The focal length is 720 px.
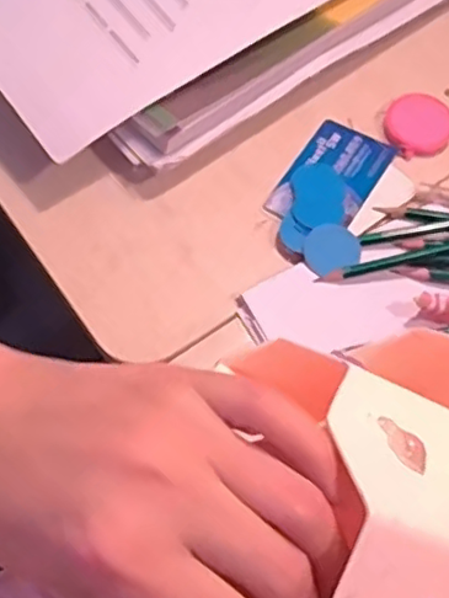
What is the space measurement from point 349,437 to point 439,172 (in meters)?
0.312

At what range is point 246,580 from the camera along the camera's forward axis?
19.0cm

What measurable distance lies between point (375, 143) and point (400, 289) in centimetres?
11.1

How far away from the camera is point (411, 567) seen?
0.199 metres

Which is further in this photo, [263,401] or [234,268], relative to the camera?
[234,268]

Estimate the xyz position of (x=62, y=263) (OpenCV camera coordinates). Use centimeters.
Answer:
(-9.8, -2.1, 43.5)

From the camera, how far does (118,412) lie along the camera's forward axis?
0.202 m

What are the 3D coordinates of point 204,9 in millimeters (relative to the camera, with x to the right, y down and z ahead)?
(-13, -186, 460)

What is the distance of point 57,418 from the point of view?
204 millimetres

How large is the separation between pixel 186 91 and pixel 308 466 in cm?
30.4

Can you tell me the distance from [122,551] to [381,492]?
2.87 inches

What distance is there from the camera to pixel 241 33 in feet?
1.478

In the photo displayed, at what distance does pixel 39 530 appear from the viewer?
0.601ft

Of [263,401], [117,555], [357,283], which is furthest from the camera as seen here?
[357,283]

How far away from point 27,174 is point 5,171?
0.014m

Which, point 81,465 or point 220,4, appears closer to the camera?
point 81,465

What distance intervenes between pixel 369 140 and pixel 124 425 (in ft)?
1.114

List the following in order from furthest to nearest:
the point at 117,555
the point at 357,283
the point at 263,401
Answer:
the point at 357,283
the point at 263,401
the point at 117,555

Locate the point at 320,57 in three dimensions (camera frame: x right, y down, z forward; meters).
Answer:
(0.064, -0.161, 0.479)

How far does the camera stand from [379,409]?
0.727 ft

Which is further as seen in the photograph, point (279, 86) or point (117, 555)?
point (279, 86)

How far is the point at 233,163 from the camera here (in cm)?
47.3

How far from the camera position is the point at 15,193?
45.6 centimetres
